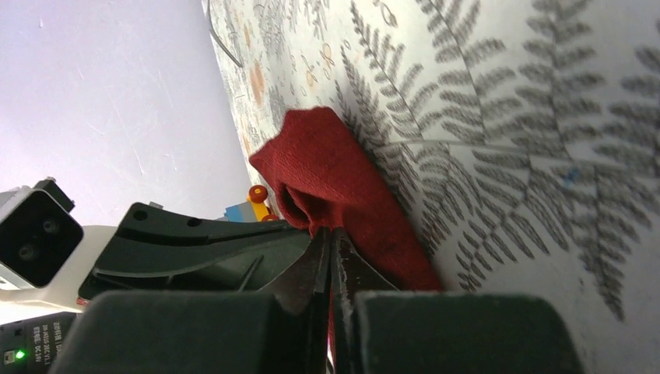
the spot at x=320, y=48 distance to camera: 16 cm
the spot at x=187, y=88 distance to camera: 69 cm
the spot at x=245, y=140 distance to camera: 59 cm
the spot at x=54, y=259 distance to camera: 19 cm
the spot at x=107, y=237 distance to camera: 21 cm
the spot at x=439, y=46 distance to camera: 8 cm
